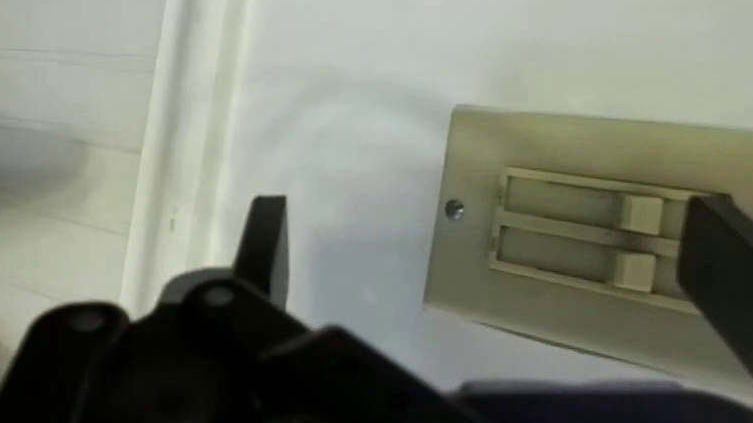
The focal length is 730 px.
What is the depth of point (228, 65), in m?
0.359
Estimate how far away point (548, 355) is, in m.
0.264
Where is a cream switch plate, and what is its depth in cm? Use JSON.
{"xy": [635, 144], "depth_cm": 21.5}
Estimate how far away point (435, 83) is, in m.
0.301
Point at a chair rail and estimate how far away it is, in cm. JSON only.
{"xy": [199, 32], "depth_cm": 36.6}
